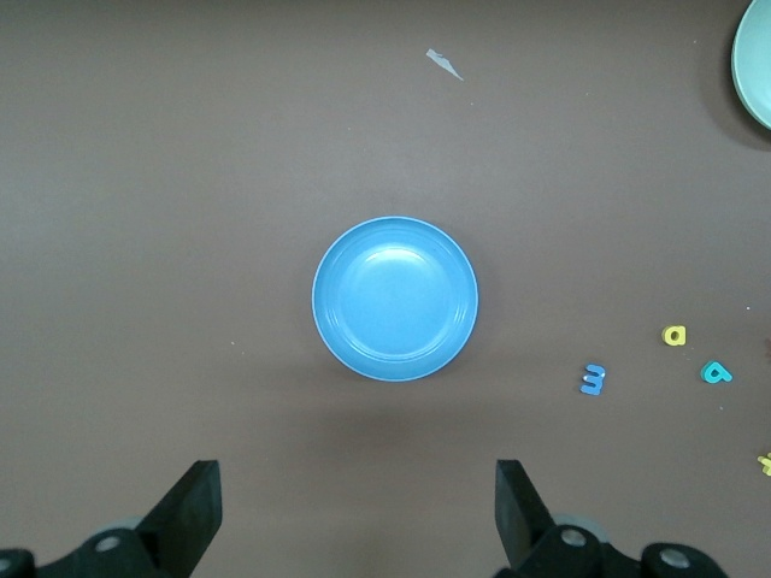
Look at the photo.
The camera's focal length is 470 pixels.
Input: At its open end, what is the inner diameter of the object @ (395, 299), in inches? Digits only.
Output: 7.2
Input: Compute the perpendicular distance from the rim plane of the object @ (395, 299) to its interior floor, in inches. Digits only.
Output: 0.7
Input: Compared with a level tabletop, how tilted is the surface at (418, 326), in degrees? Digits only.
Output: 3
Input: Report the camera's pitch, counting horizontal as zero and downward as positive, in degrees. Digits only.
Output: 86
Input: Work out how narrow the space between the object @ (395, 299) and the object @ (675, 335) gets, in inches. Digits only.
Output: 9.3
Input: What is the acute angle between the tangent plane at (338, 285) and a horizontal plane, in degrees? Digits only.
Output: 21
